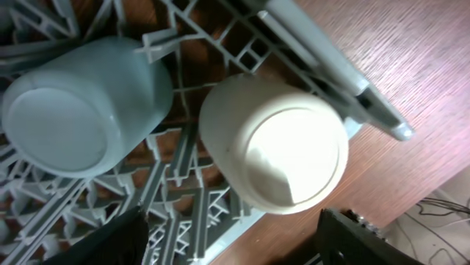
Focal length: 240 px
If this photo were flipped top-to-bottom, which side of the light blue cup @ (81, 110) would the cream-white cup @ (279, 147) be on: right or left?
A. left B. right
B
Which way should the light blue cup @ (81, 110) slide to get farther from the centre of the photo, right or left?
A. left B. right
A
